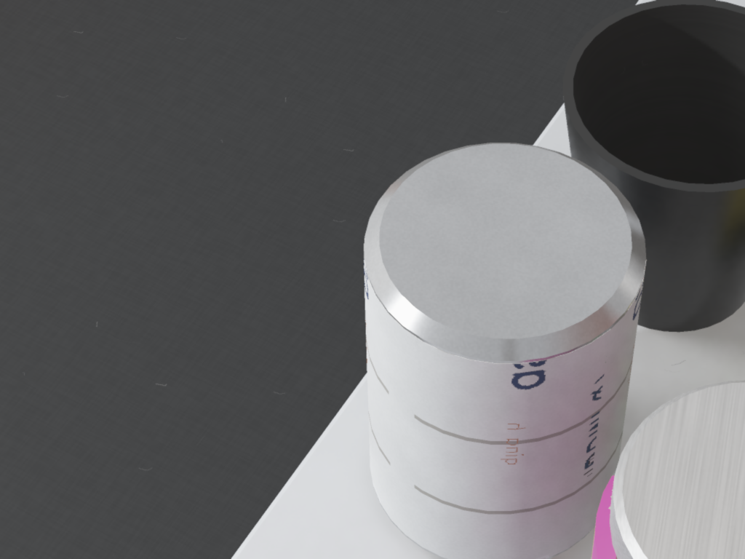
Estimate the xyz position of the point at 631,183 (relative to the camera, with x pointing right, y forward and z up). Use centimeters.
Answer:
(7.4, 60.7, 2.7)

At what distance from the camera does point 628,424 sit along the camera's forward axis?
2.128ft

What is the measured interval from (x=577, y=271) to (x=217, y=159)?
1.209 m

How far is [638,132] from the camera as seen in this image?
0.677m

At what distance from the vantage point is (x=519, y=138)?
1.746m

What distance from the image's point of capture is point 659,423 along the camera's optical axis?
49.9cm

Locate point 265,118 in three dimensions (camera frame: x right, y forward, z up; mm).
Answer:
(-89, 1765, 134)

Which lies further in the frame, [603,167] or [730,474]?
[603,167]

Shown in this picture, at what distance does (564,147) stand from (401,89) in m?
1.070

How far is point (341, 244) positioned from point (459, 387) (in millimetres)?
1135

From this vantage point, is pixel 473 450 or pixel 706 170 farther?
pixel 706 170

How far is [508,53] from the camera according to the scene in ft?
5.928

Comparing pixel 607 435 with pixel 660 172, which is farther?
pixel 660 172

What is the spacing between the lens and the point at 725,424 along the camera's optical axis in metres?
0.499

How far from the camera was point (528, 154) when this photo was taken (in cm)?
57.1

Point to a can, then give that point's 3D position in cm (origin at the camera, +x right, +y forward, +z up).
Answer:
(499,348), at (3.2, 53.3, -1.7)

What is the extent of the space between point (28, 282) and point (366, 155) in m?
0.294

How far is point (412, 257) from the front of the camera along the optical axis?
54.9 centimetres
